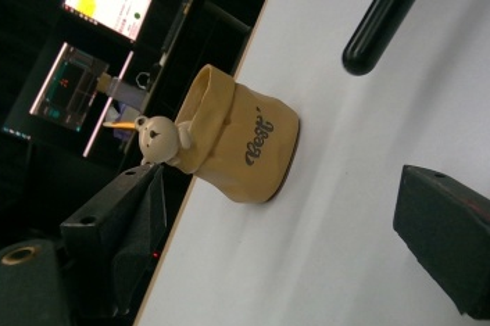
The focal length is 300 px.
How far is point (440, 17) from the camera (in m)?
0.148
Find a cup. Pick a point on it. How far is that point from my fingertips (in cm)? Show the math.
Where the fingertips would meet: pixel (277, 187), depth ~ 11.4 cm
Cup: pixel (249, 139), depth ~ 19.9 cm
Ahead = object depth - fingertip depth = 19.9 - 11.4 = 8.5 cm
Right of the fingertips ~ -1.1 cm
Down from the fingertips ~ -2.6 cm
Total distance = sqrt(ahead**2 + right**2 + down**2) = sqrt(8.5**2 + (-1.1)**2 + (-2.6)**2) = 9.0 cm
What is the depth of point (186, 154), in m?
0.191
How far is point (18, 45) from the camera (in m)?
1.717
